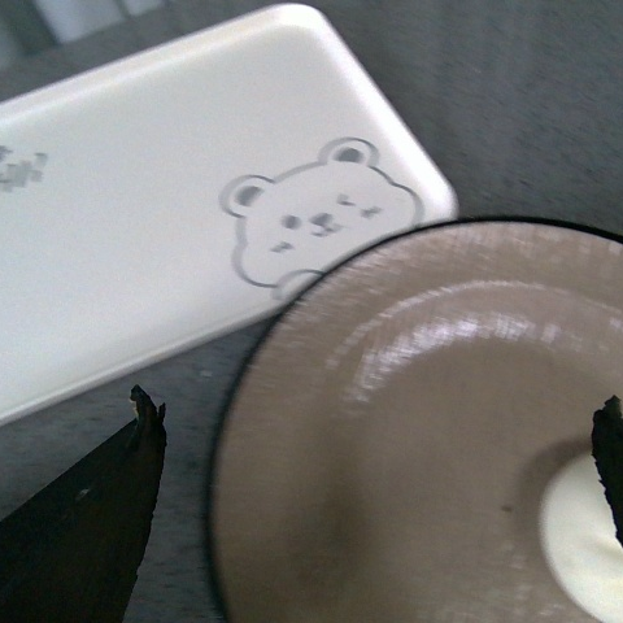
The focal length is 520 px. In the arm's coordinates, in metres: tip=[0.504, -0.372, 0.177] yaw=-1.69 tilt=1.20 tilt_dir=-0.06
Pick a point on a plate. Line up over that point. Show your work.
Plate: pixel (412, 408)
Going straight down, the gripper lands at: (391, 568)
Gap right in the image ≈ 0.013 m
Gap up in the image ≈ 0.059 m
Image right, in the arm's axes = (cos(yaw), sin(yaw)) = (cos(-1.69), sin(-1.69)) = (-0.119, -0.993)
Image up, in the arm's axes = (-sin(yaw), cos(yaw)) = (0.993, -0.119)
Move = gap right × image right + gap up × image up = 0.013 × (-0.119, -0.993) + 0.059 × (0.993, -0.119) = (0.057, -0.020) m
Target = tip + move = (0.504, -0.372) + (0.057, -0.020) = (0.561, -0.392) m
Distance to move = √(0.057² + (-0.020)²) = 0.060 m
Lined up before the move (within 0.02 m)? 0.060 ≥ 0.02, so no
